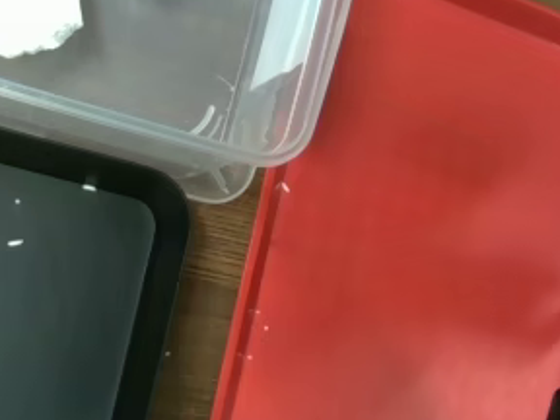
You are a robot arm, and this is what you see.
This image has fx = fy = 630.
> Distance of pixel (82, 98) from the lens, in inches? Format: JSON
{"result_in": 12.3}
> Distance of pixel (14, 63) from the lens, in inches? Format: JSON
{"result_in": 11.8}
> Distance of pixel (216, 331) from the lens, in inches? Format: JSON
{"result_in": 13.0}
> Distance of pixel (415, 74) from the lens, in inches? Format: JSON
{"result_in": 15.1}
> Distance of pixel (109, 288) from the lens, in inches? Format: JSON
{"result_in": 12.2}
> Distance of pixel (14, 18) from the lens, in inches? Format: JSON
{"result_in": 11.2}
